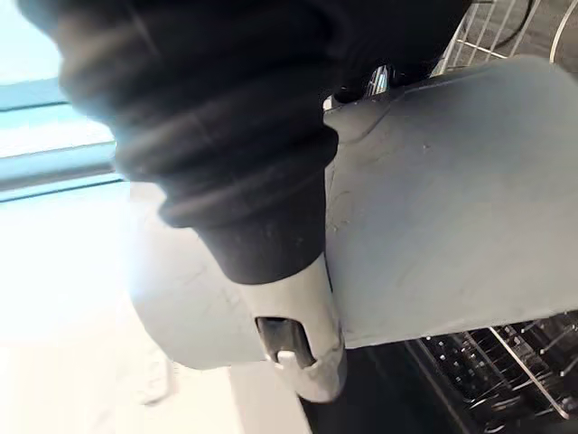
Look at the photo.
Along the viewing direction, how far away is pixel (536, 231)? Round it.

0.07m

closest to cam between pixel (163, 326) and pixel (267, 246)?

pixel (267, 246)

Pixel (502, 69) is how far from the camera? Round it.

0.08m

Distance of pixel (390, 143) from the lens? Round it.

0.08m

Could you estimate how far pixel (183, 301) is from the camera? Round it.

0.09m

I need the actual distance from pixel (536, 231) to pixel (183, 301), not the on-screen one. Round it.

0.10m

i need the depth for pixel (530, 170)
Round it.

0.07m

